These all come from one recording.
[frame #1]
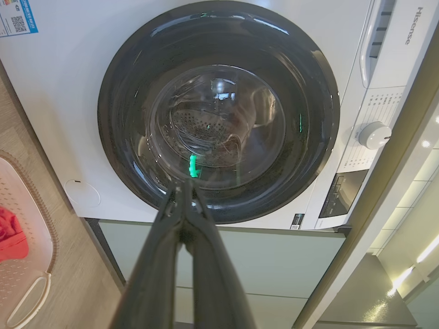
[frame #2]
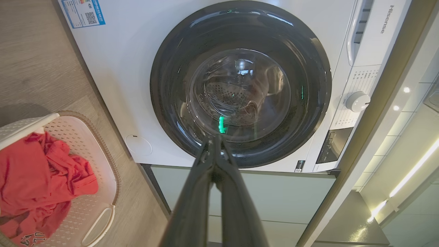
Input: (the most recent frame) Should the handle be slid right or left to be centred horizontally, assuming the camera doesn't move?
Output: Right.
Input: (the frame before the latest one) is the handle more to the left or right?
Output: Left.
